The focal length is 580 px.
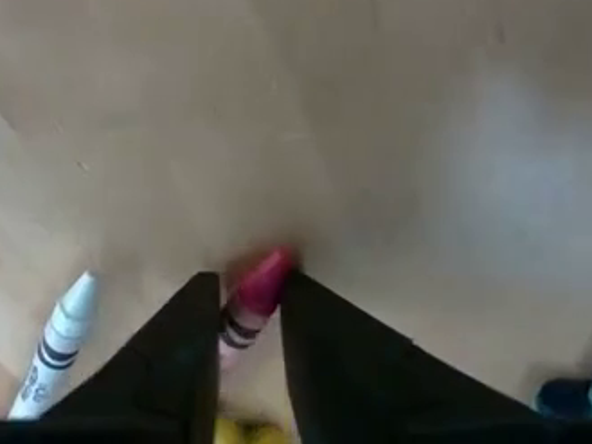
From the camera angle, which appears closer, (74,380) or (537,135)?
(537,135)

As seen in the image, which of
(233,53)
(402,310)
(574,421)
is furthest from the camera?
(402,310)

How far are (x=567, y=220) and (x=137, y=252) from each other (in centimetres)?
7.0

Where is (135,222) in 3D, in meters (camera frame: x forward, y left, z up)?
(0.098, 0.028, 0.000)

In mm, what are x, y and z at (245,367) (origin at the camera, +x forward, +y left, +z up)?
(120, 11, -30)

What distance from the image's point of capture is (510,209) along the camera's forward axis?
0.096m

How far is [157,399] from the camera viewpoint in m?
0.060

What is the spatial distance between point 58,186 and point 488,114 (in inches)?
2.63

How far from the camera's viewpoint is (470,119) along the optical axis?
0.085 metres

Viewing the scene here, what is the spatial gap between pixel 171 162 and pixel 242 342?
4.0cm

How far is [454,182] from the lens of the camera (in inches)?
3.64

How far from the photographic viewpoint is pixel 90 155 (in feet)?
0.292

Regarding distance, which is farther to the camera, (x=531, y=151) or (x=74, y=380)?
(x=74, y=380)

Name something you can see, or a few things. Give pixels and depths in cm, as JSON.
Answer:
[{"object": "white crayon", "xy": [54, 344], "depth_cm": 11.2}, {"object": "pink crayon", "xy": [251, 295], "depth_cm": 10.4}]

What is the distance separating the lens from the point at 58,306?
109 millimetres

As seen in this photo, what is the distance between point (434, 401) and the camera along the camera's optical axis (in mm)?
65

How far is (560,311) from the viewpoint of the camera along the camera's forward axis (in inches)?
4.31

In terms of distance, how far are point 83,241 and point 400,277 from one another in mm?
56
